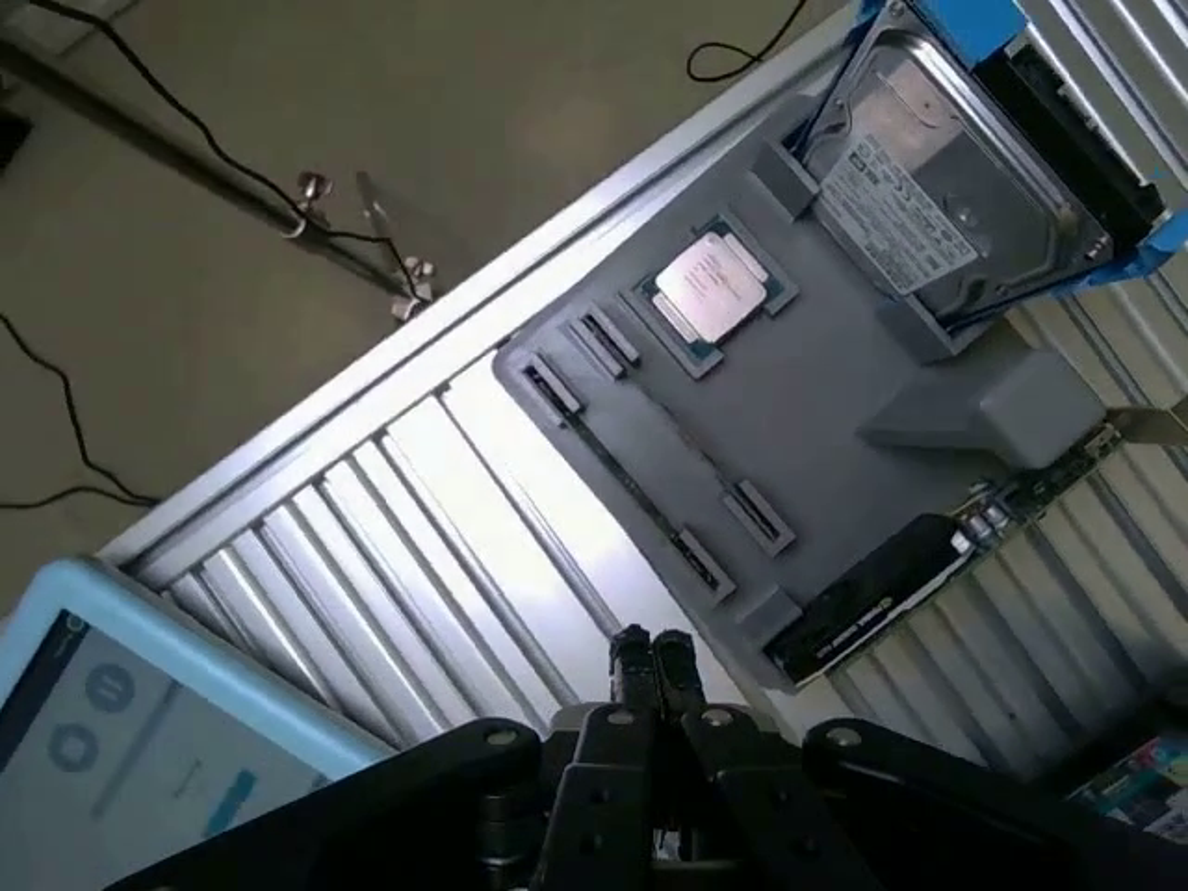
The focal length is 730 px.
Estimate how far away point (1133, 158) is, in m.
0.35
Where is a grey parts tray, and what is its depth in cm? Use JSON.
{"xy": [836, 372], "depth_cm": 34.9}
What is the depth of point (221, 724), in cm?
33.3
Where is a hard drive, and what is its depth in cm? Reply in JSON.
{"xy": [947, 177], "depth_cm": 23.7}
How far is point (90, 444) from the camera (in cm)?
125.1
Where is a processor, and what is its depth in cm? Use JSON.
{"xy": [710, 288], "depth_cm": 33.9}
